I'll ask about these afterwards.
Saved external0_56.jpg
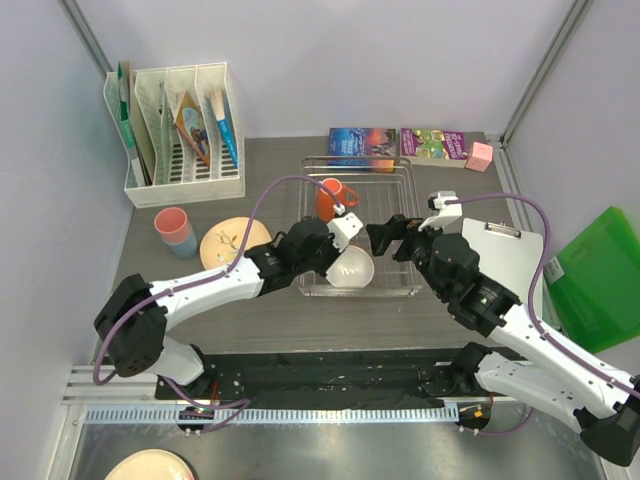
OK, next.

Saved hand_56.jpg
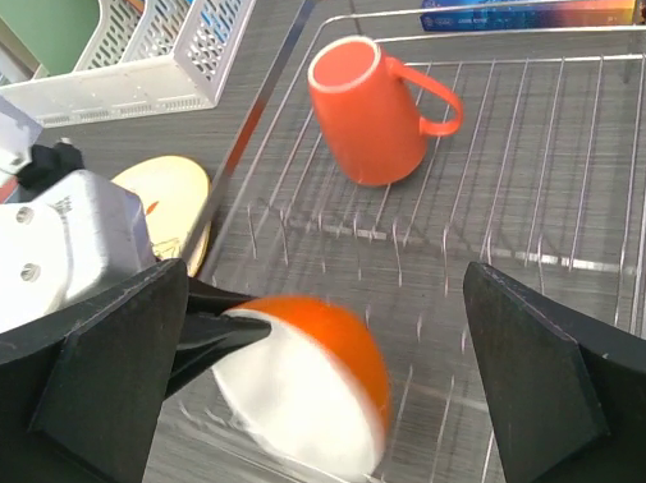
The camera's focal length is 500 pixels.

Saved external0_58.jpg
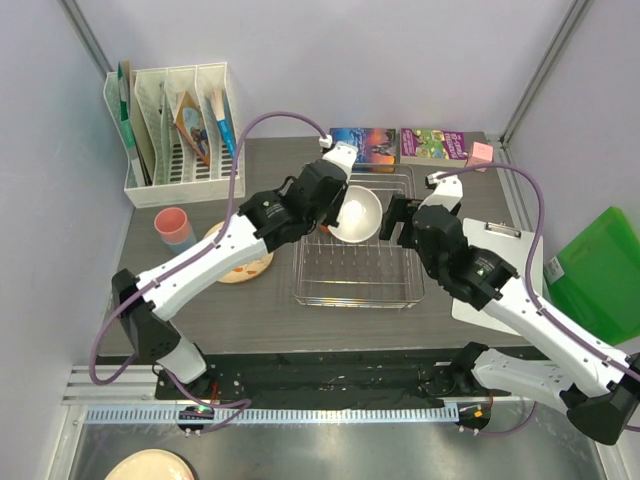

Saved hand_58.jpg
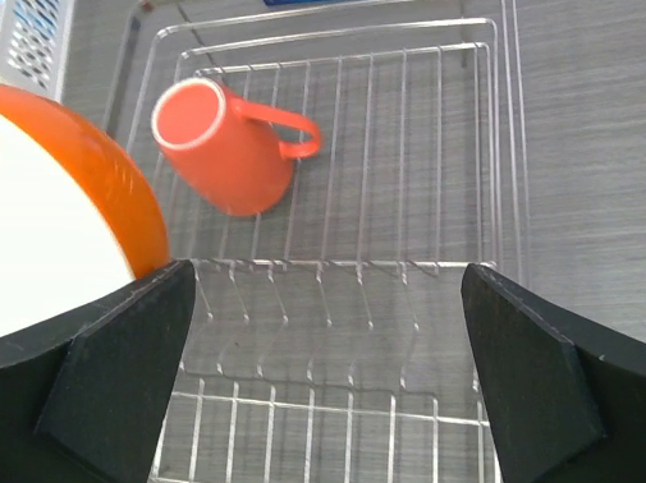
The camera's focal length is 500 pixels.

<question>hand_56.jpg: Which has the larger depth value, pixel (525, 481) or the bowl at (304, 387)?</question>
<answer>bowl at (304, 387)</answer>
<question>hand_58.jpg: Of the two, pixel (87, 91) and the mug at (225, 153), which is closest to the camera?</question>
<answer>mug at (225, 153)</answer>
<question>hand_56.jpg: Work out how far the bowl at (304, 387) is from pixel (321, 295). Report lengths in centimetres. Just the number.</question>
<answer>16.5</answer>
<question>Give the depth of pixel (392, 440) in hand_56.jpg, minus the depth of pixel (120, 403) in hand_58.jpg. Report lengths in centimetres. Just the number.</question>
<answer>26.2</answer>
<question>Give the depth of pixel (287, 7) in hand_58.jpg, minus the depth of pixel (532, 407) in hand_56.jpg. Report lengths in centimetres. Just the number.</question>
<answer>41.0</answer>
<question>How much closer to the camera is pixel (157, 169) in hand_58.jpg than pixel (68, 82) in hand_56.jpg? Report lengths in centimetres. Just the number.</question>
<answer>13.0</answer>
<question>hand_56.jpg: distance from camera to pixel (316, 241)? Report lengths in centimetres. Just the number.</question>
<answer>46.7</answer>
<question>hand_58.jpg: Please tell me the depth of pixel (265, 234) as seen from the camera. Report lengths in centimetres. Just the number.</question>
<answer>44.6</answer>
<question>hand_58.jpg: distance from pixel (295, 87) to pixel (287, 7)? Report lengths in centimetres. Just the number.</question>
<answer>10.1</answer>
